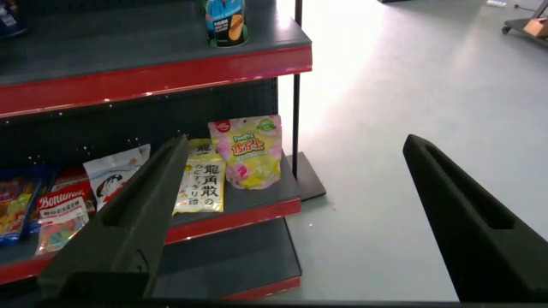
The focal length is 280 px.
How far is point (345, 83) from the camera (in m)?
2.128
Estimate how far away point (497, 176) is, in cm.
156.1
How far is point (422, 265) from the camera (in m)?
1.205
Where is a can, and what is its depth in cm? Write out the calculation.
Position in the image: (225, 38)
Opposite edges: (206, 24), (245, 20)
Size in the image = sqrt((245 - 206)^2 + (24 - 20)^2) = 39 px
True size: about 5.6 cm
Depth = focal length * true size / size in the image = 280 * 5.6 / 39 = 40.2 cm
